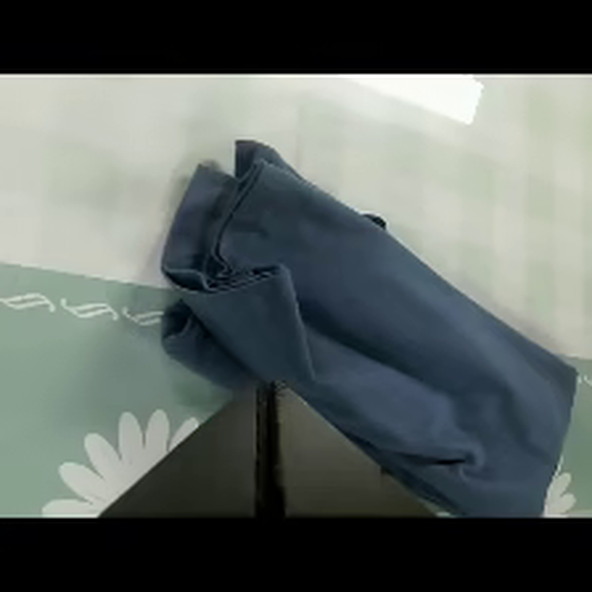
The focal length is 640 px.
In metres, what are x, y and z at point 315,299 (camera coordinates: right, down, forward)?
(0.025, -0.004, 0.399)

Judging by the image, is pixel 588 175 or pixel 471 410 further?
pixel 588 175

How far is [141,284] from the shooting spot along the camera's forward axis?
369mm

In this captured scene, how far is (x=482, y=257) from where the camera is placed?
20.18 inches

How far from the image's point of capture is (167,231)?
1.249 feet

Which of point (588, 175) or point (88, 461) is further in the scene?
point (588, 175)

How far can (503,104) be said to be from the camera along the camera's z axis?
54.4cm

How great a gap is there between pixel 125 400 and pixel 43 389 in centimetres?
4.4

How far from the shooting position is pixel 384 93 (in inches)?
18.86

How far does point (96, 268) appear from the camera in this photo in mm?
357

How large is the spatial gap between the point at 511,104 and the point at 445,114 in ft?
0.27

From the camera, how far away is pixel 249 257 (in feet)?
1.28

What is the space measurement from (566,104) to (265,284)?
0.40 m

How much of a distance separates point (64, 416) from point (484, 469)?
0.28 metres

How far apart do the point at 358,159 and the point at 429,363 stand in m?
0.16

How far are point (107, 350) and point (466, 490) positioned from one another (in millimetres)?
252

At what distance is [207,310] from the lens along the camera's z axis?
35.9cm

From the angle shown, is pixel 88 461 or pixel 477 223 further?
pixel 477 223

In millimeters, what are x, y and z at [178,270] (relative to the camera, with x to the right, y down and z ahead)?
(-58, -21, 374)

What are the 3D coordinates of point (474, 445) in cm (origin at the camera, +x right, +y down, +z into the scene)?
(13.3, 9.3, 42.6)

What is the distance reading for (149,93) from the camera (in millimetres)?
385
